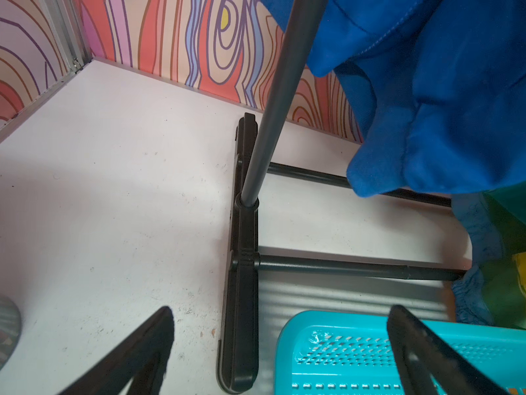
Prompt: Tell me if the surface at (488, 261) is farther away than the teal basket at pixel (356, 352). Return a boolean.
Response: true

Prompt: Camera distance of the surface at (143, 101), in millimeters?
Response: 424 millimeters

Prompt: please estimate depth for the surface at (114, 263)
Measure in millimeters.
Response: 268 millimeters

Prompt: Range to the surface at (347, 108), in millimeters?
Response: 523 millimeters

